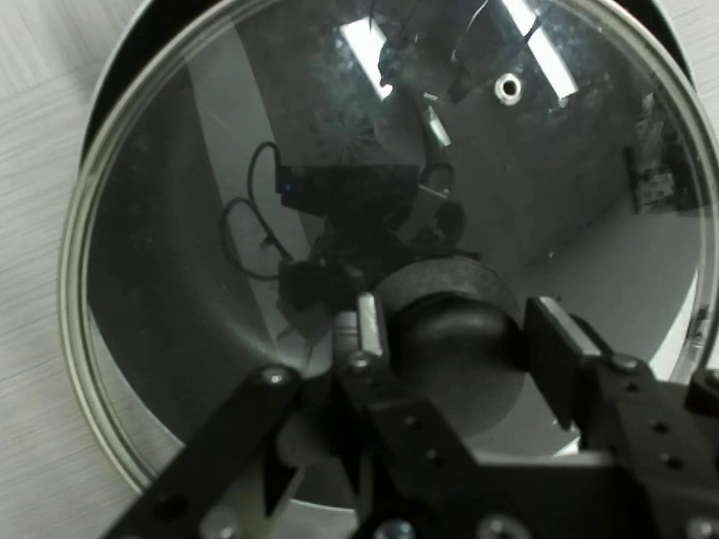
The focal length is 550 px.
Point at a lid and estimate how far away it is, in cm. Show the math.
Position in the image: (342, 139)
Endpoints: (61, 267), (713, 140)
Span in pixels = √((713 − 61)² + (267 − 140)²) = 664 px
Actual span ≈ 24.5 cm
Depth = focal length × actual span / span in pixels = 550 × 24.5 / 664 = 20.3 cm
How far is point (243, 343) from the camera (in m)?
0.216
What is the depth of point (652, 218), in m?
0.216
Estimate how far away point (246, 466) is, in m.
0.092
